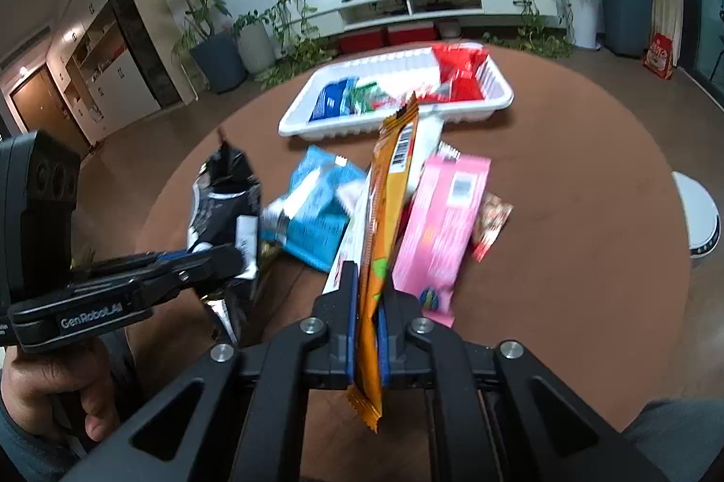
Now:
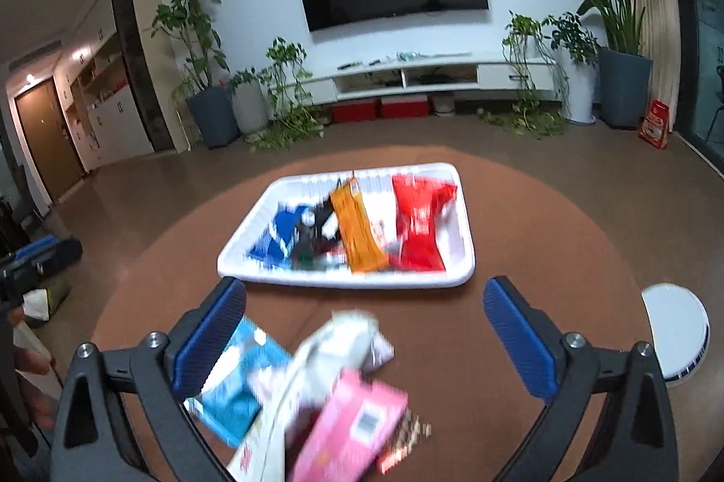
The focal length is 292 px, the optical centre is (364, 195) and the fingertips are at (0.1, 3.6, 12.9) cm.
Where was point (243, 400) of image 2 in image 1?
[333, 213]
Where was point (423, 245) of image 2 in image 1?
[468, 86]
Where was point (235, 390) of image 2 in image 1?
[325, 201]
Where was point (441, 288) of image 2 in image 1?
[485, 118]
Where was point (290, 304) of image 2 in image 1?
[355, 146]
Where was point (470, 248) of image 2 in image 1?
[507, 87]
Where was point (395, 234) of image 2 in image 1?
[441, 84]
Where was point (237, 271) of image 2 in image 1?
[300, 128]
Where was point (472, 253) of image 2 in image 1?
[509, 90]
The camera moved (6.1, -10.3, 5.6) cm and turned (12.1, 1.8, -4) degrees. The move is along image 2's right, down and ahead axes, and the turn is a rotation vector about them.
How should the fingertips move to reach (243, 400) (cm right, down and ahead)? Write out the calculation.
Match in image 1: (333, 213)
Lens distortion: too large to triangulate
Depth ≈ 19.1 cm
Right of the camera ≈ -10.5 cm
Down from the camera ≈ 17.8 cm
Offset = (right, down, depth) - fingertips = (-10.5, 17.8, 19.1) - (0.1, 3.6, 12.9) = (-10.6, 14.2, 6.2) cm
Would closing now pinch that exact spot? no
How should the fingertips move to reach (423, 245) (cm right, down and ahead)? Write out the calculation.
Match in image 1: (468, 86)
Lens distortion: too large to triangulate
Depth ≈ 28.0 cm
Right of the camera ≈ 5.8 cm
Down from the camera ≈ 5.0 cm
Offset = (right, down, depth) - fingertips = (5.8, 5.0, 28.0) - (0.1, 3.6, 12.9) = (5.7, 1.4, 15.1) cm
Would closing now pinch that exact spot? no
